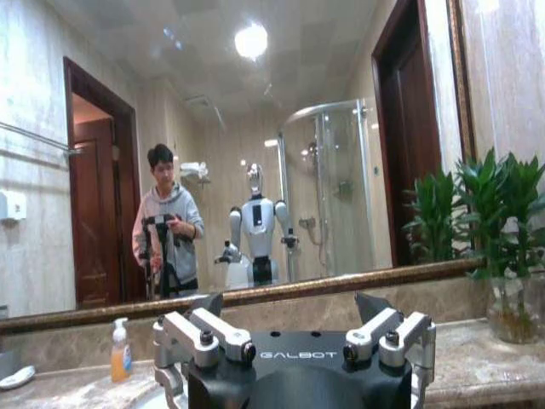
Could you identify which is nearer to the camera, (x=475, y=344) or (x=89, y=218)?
(x=475, y=344)

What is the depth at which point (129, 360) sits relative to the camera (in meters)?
0.76

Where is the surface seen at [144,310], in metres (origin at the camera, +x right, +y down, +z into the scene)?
(-0.387, 0.228, 0.806)

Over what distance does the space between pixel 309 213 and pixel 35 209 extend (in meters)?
1.92

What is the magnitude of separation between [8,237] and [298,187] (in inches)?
78.25

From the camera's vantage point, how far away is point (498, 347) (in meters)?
0.59

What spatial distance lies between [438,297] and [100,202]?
1.97 m

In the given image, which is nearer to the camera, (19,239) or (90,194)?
(19,239)

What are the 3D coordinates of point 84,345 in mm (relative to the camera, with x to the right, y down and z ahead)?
(-576, 312, 821)

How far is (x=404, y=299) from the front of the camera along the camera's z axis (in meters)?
0.76

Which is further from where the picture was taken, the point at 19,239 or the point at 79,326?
the point at 19,239

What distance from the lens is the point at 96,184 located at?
183.0cm

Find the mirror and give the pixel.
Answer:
(298, 171)

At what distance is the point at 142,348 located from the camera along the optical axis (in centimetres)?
81.0

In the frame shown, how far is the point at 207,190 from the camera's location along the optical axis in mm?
2660

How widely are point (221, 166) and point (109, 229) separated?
1.07m

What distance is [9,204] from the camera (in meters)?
1.19

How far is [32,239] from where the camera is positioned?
1.26 metres
